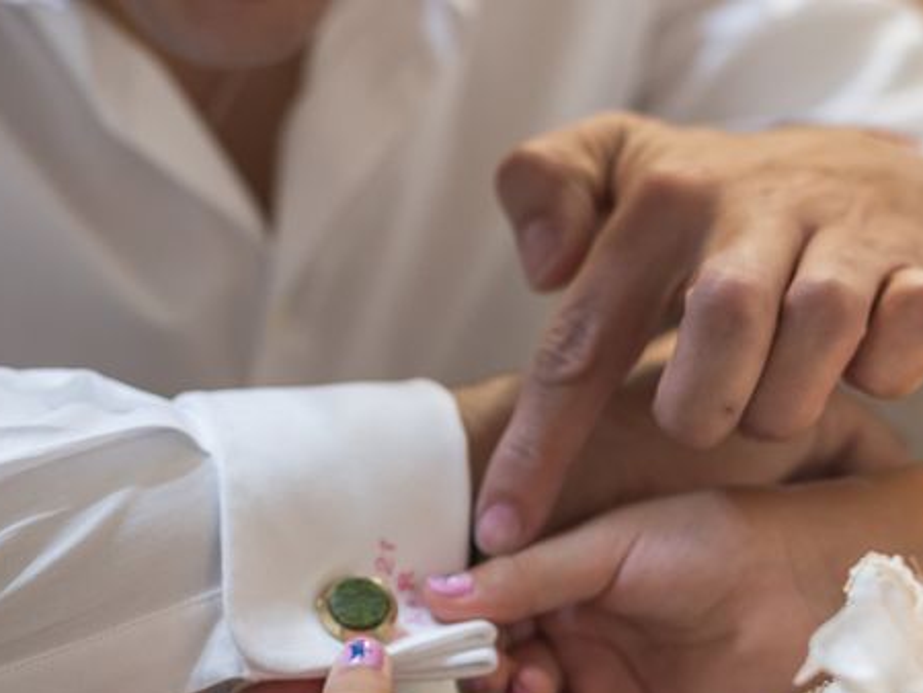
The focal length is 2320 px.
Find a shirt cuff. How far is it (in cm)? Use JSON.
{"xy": [329, 507], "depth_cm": 58.1}
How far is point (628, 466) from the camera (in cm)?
63.6
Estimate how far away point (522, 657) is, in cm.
60.7
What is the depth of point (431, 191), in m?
0.766
